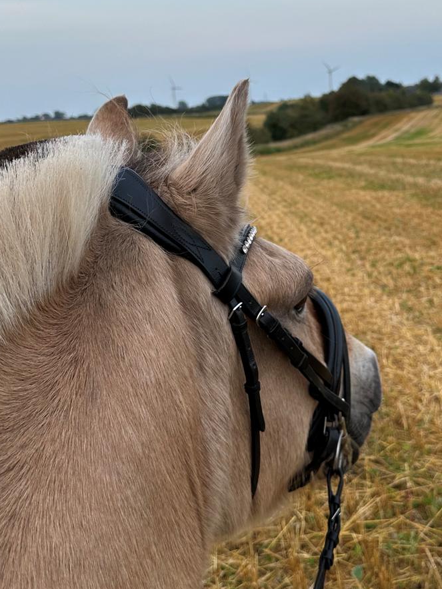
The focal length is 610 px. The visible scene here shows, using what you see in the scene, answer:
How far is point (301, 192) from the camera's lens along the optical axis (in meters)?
21.6

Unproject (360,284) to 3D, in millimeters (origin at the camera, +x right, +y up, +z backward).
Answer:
(2242, 156, -9780)

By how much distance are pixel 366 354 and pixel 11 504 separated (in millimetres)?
1730

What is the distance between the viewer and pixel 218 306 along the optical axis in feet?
5.15

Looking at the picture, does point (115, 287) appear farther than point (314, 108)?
No

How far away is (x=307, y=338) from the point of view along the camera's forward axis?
6.80ft

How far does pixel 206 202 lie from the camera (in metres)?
1.53

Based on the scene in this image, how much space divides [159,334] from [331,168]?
29483mm

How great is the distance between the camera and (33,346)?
1279 millimetres

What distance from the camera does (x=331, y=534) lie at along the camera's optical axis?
93.4 inches

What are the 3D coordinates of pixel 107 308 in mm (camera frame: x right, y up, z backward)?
(-236, -24, -1340)

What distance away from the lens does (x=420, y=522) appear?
432 centimetres

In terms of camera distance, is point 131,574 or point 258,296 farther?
point 258,296

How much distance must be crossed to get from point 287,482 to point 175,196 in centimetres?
108

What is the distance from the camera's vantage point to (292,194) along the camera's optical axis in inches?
834

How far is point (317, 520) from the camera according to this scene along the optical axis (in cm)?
454

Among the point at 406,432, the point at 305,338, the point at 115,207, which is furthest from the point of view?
the point at 406,432

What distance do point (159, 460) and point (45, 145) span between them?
773mm

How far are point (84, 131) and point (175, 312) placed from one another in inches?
44.9

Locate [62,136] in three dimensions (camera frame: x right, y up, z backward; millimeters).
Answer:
(-430, 431, -1681)

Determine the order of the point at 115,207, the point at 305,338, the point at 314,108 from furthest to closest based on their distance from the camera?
the point at 314,108 > the point at 305,338 > the point at 115,207

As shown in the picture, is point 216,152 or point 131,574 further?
point 216,152

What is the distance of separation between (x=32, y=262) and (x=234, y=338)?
561 millimetres
